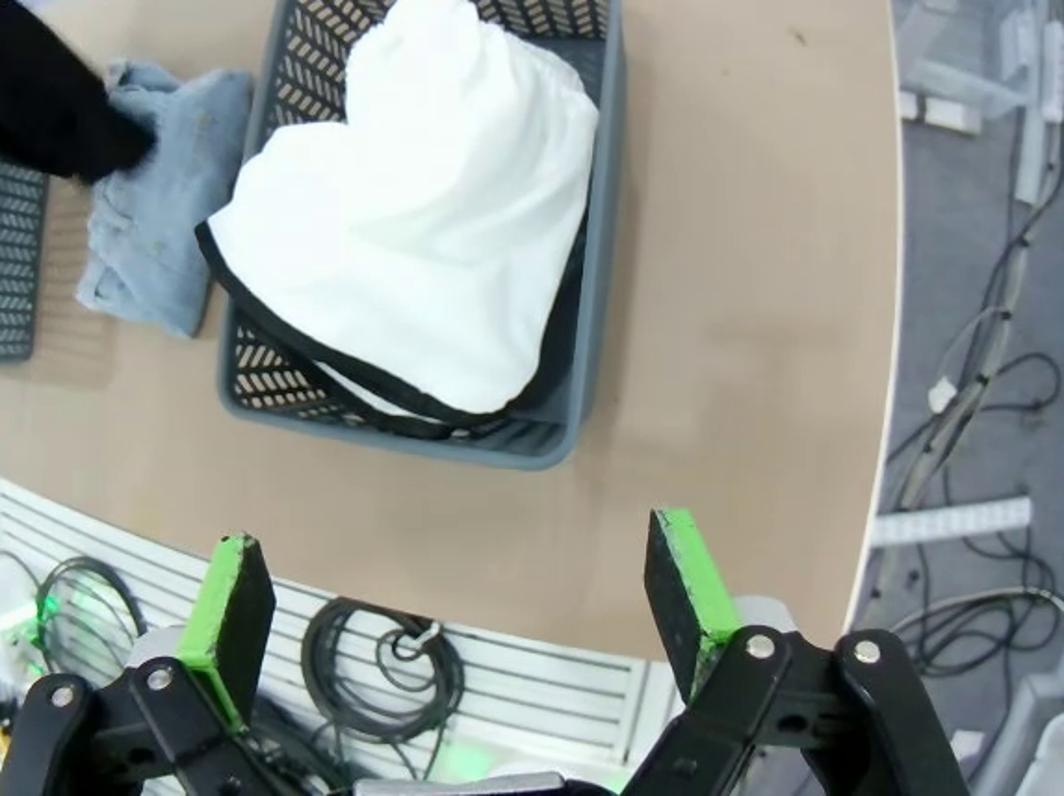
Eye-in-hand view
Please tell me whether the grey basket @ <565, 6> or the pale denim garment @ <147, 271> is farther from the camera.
Looks like the pale denim garment.
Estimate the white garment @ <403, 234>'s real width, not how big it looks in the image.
Roughly 16.5 cm.
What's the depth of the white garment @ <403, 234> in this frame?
The camera is 33.3 cm from the white garment @ <403, 234>.
